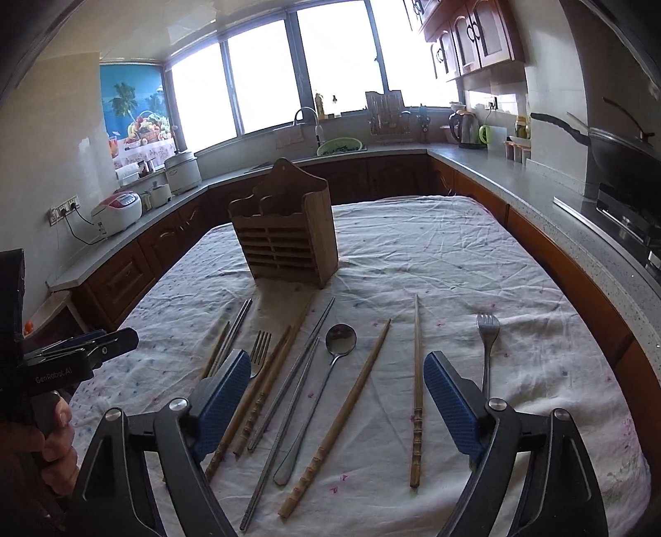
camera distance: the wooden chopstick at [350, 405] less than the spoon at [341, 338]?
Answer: Yes
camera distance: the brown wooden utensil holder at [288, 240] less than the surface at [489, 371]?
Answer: No
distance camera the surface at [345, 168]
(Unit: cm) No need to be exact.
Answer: 138cm
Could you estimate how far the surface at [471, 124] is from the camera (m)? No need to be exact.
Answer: 1.14m
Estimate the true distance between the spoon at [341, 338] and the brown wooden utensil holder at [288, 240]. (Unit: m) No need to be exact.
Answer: 0.16m
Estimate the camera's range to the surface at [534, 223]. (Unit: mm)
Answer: 397mm
